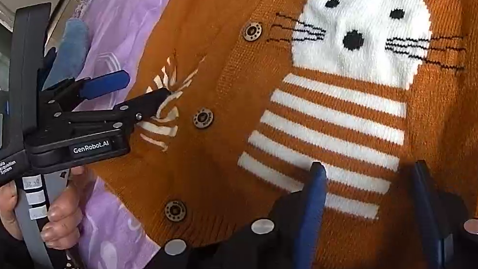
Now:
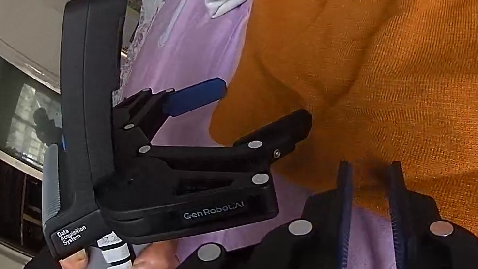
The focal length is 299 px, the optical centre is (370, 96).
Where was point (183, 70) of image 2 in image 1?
out of view
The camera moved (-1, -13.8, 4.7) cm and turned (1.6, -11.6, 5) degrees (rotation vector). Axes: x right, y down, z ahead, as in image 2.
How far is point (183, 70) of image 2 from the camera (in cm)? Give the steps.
In image 1: out of view, so can't triangulate
Depth by eye ≈ 38.4 cm
